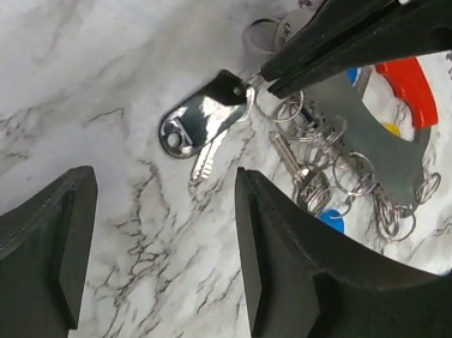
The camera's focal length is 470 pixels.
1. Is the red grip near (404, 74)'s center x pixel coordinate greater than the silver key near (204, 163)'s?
yes
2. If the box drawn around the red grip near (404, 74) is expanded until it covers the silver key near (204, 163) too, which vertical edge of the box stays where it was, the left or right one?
right
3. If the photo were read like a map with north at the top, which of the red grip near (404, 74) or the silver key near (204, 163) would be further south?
the silver key
